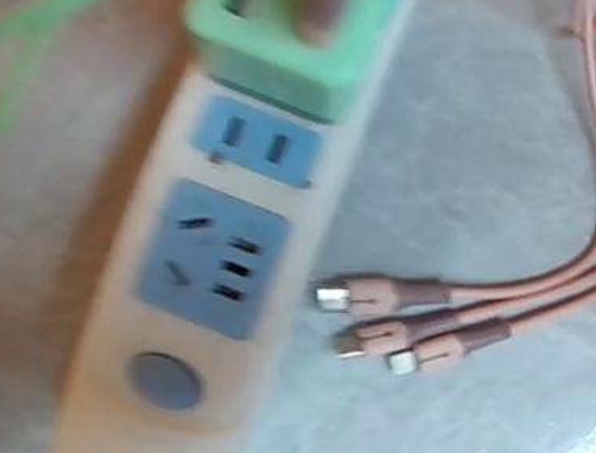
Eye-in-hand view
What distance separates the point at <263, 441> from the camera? 19.6 cm
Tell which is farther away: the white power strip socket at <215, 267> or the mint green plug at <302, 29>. The white power strip socket
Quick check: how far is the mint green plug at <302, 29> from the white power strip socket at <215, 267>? 6.6 cm
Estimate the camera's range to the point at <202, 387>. 16.8 cm
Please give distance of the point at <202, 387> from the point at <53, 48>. 12.1 cm
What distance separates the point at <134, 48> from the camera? 20.7 cm
